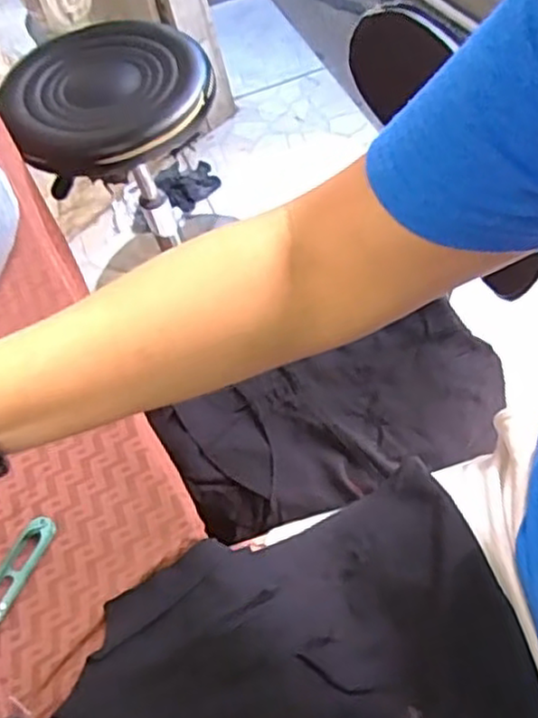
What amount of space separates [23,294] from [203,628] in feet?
1.10

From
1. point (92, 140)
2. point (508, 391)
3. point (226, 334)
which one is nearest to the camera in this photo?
point (226, 334)

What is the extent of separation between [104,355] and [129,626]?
20.1 cm

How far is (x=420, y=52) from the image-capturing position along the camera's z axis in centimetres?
73.3

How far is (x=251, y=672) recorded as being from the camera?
0.43 meters

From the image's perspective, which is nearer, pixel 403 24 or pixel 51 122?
pixel 403 24

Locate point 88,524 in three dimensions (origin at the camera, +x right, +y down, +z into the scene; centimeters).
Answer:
(-12.3, 11.5, 51.4)

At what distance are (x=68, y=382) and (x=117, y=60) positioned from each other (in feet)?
2.86

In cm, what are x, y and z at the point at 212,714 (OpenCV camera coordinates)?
(-3.0, 20.7, 42.4)

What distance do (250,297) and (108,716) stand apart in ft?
0.87

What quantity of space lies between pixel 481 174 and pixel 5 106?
3.101 feet

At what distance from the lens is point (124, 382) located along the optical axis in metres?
0.36

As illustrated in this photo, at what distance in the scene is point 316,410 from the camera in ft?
2.24

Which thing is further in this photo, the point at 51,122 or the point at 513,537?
the point at 51,122

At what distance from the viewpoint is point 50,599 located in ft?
1.60

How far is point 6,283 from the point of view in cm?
64.5

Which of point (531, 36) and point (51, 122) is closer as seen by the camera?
point (531, 36)

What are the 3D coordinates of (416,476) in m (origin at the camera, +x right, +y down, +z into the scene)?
(0.126, 0.097, 0.583)

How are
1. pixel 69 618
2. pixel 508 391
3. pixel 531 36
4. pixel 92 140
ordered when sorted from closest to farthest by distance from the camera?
1. pixel 531 36
2. pixel 69 618
3. pixel 508 391
4. pixel 92 140

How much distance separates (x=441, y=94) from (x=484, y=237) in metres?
0.06

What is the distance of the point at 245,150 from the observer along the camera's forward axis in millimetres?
1616

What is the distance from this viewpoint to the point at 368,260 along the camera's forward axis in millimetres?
333

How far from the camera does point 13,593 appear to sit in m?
0.49
